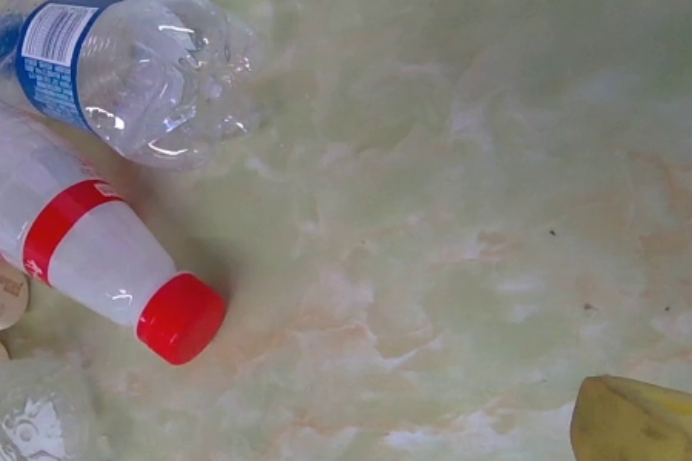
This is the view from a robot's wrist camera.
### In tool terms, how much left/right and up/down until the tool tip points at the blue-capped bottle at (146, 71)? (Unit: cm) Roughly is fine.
left by 4 centimeters; up by 2 centimeters

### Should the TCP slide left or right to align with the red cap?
left

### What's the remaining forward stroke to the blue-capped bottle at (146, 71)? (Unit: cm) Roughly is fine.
about 13 centimeters

